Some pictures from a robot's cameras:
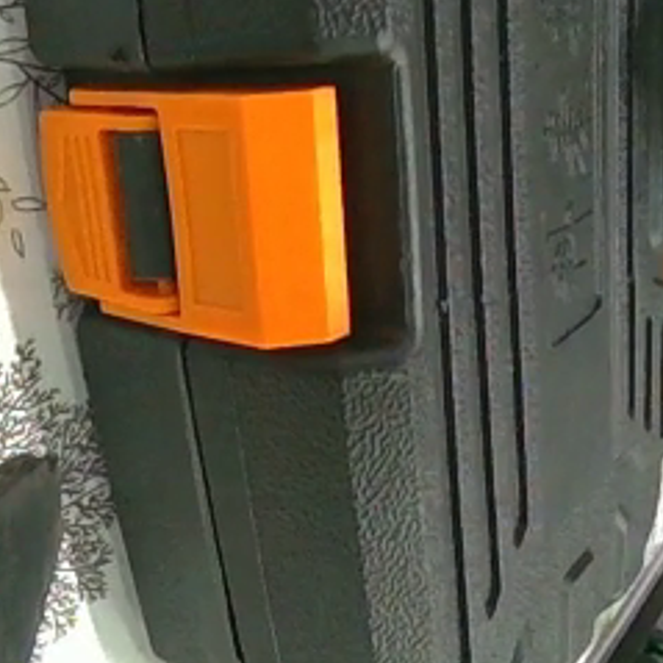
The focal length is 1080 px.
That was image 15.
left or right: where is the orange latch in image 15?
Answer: left
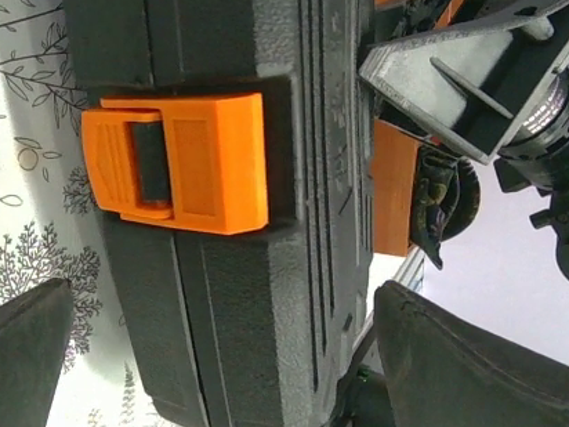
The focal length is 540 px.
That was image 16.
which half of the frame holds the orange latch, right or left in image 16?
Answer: left
